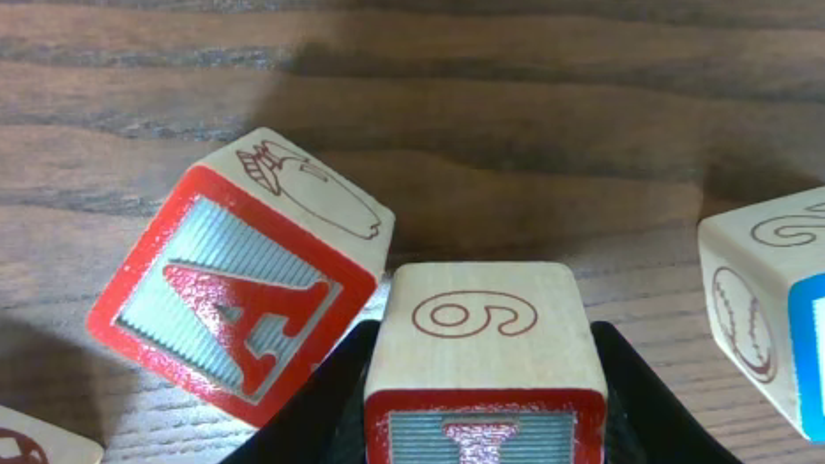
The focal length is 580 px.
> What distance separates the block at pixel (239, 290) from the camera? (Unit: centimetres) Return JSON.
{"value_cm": 8.0}
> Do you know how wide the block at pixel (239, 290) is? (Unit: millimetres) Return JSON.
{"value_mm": 30}
